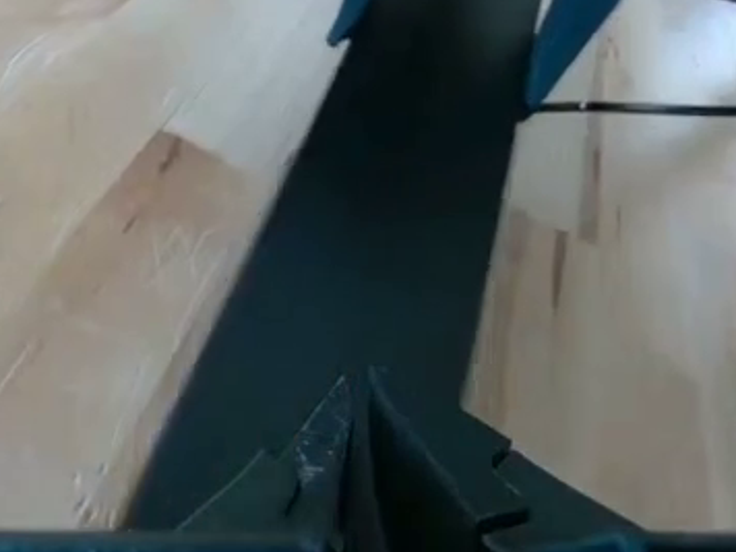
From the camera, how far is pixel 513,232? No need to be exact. That's 27 centimetres.
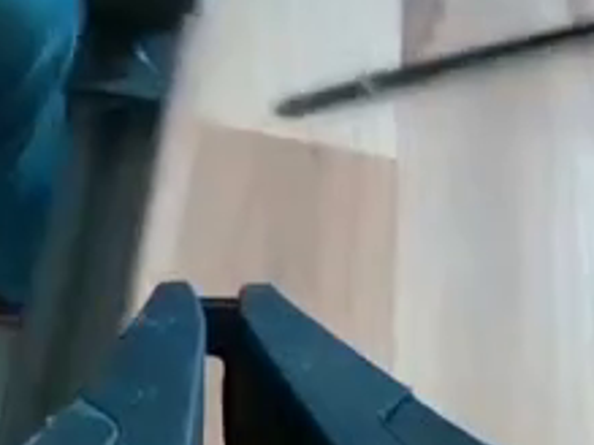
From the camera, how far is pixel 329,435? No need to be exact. That's 7 centimetres.
